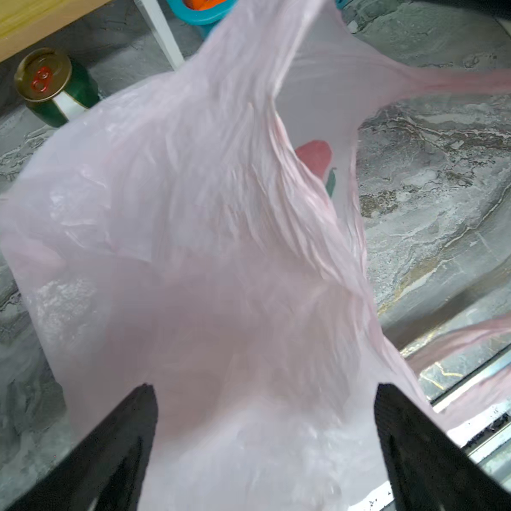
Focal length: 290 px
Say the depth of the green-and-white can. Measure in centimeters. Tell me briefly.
Looks like 25.5cm.

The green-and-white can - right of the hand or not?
no

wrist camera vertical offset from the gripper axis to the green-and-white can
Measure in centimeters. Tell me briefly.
8.6cm up in the tool frame.

